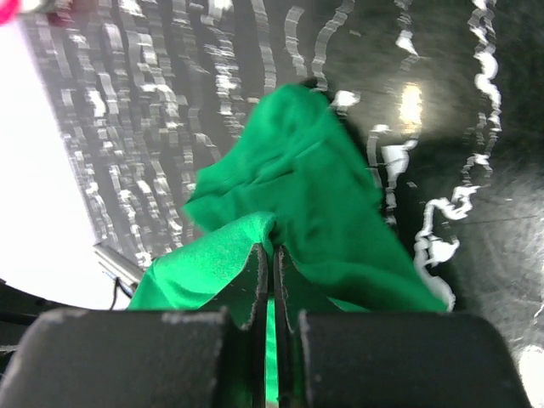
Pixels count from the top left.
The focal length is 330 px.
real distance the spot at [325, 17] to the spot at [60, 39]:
467mm
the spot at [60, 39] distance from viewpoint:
483mm
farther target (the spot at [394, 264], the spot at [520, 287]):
the spot at [394, 264]
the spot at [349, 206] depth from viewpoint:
219mm
